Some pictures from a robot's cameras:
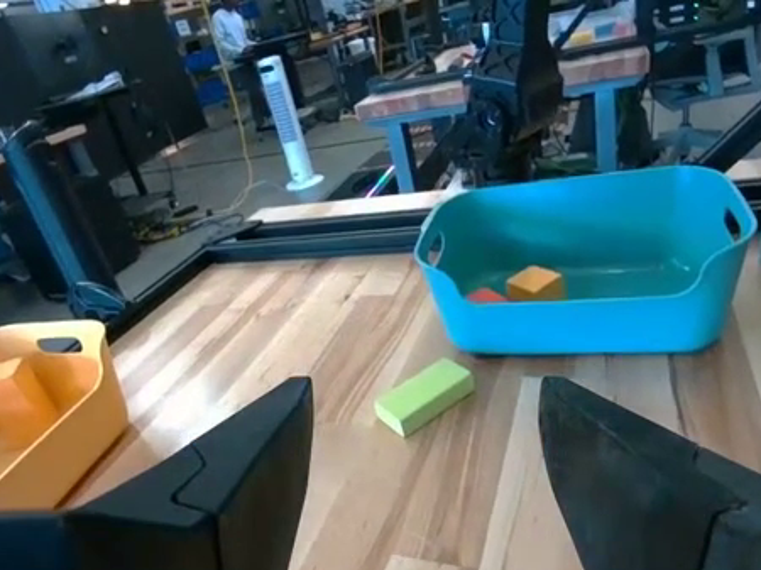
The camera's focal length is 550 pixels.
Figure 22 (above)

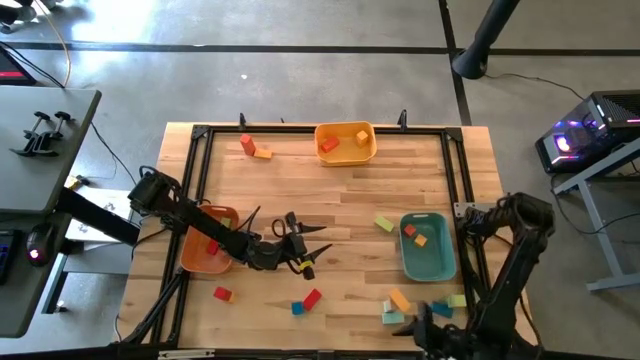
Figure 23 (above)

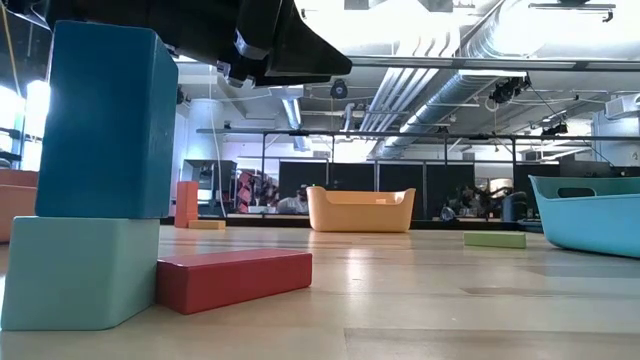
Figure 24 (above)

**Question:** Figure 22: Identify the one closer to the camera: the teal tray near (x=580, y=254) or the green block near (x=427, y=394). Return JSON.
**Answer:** {"answer": "green block"}

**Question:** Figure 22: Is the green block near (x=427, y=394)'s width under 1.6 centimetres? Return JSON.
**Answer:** {"answer": false}

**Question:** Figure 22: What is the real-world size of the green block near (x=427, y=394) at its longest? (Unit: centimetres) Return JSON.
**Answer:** {"answer_cm": 6}

